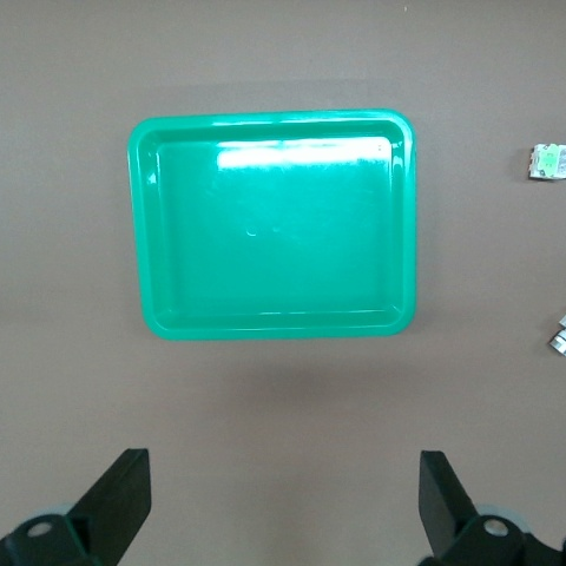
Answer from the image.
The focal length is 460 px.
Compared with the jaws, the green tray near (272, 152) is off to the left.
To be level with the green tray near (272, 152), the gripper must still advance 40.3 centimeters.
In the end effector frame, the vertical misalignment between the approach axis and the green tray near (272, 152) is 19.1 centimeters up.
